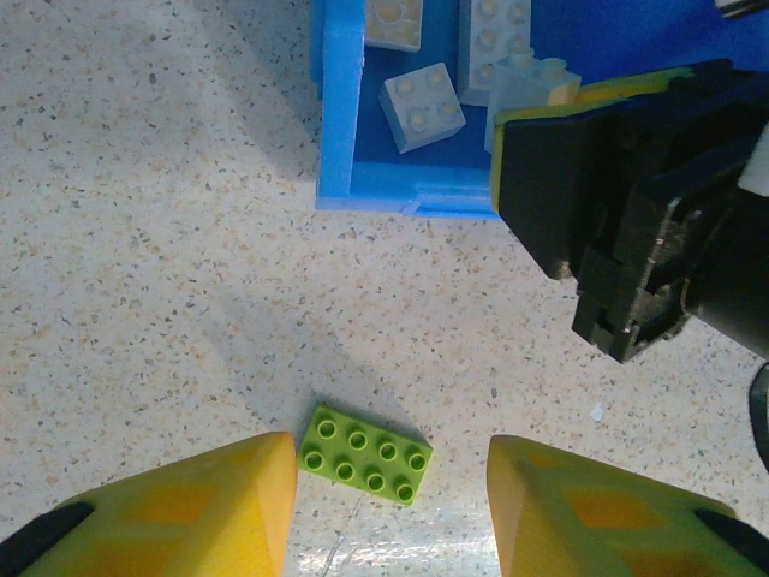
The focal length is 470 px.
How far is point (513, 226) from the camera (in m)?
0.171
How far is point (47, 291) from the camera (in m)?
0.214
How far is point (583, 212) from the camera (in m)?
0.142
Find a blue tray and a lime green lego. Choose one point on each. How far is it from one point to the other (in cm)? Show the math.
Blue tray: pixel (615, 39), depth: about 21.2 cm
Lime green lego: pixel (345, 450), depth: about 22.8 cm
Difference across the image: about 23.0 cm
Depth difference = 22.8 - 21.2 = 1.6 cm
Distance = sqrt(difference across the image^2 + depth difference^2) = sqrt(23.0^2 + 1.6^2) = 23.1 cm
